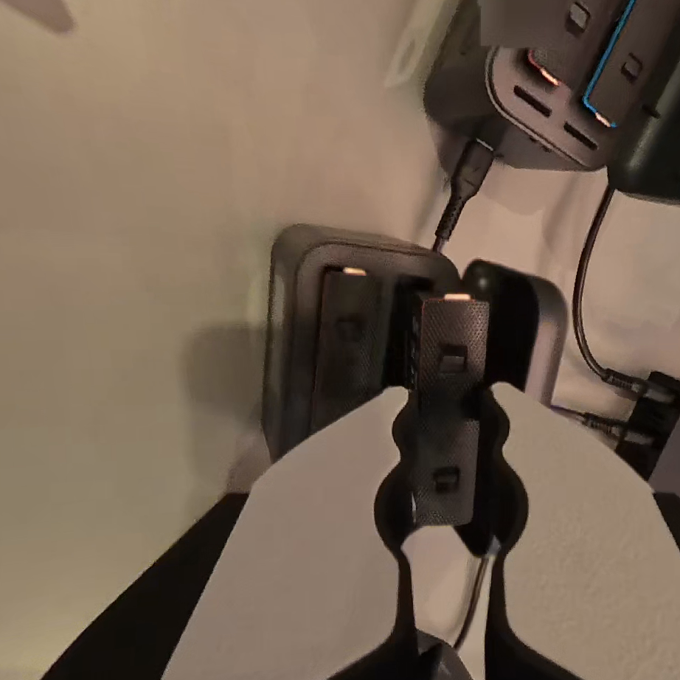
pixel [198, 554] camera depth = 8.5 cm
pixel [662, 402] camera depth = 23.1 cm
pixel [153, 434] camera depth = 21.4 cm
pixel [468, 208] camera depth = 21.6 cm
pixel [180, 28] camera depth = 18.9 cm
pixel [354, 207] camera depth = 20.8 cm
